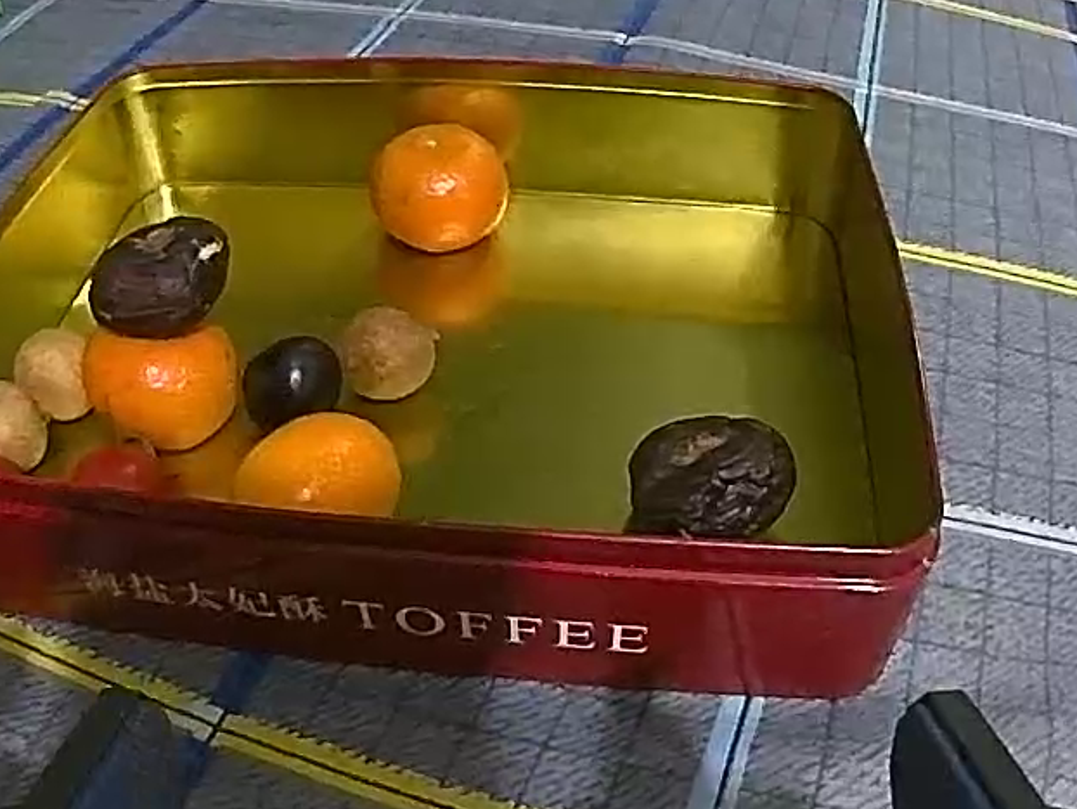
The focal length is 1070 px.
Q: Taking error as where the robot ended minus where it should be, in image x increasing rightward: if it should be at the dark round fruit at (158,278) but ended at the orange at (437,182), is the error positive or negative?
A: positive
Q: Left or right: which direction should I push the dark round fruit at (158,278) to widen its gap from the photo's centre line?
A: left
